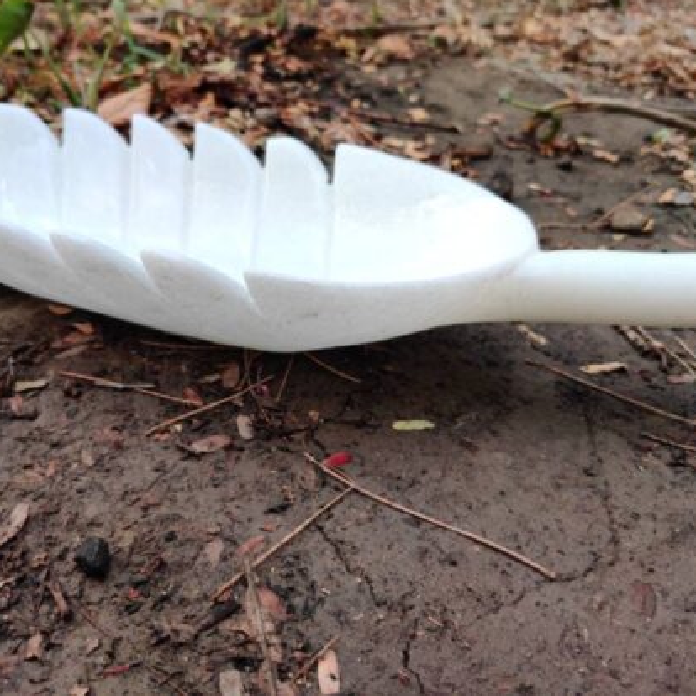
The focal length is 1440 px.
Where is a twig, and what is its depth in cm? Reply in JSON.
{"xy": [432, 520], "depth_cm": 52.3}
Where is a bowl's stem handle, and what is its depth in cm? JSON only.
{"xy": [619, 290], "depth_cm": 54.4}
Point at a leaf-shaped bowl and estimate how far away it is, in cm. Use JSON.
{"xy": [234, 227], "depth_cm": 61.0}
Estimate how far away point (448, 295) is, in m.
0.541
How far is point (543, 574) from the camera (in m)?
0.506
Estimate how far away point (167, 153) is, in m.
0.621
